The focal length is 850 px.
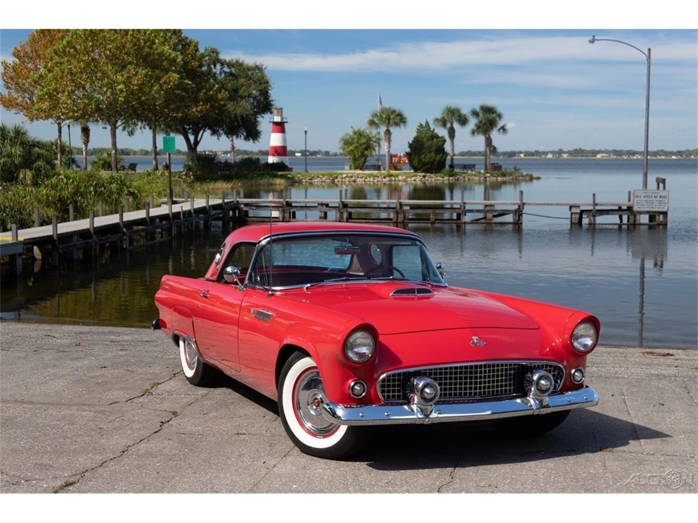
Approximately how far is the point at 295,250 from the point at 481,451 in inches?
90.2

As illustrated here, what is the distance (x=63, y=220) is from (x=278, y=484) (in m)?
28.5

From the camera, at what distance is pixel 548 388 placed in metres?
5.82

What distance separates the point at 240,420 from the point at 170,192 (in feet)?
103

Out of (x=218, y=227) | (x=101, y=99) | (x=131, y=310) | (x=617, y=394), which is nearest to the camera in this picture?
(x=617, y=394)

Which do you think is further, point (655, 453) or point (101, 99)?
point (101, 99)

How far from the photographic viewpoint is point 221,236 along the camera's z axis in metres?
39.0

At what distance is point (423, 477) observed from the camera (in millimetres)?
5348

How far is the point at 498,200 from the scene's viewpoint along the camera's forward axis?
207 ft

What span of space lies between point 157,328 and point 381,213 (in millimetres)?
39443

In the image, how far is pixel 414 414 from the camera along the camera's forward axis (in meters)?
5.38

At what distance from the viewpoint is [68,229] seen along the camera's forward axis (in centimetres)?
2694

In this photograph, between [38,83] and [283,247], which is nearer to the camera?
[283,247]

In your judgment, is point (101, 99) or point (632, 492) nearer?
point (632, 492)

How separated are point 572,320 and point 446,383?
1.20 metres

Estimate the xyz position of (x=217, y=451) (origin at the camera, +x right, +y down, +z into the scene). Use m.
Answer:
(-0.90, 1.31, 5.87)

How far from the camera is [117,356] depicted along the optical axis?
932cm

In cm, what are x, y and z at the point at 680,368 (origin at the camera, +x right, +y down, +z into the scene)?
(367, 119, 945)

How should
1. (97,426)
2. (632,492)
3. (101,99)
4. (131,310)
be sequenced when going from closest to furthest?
(632,492), (97,426), (131,310), (101,99)

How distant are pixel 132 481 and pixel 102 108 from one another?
5199 centimetres

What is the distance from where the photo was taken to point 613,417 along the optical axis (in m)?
6.99

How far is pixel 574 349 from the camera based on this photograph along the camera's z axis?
610cm

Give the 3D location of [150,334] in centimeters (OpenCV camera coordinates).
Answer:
(-269, 98, 1154)
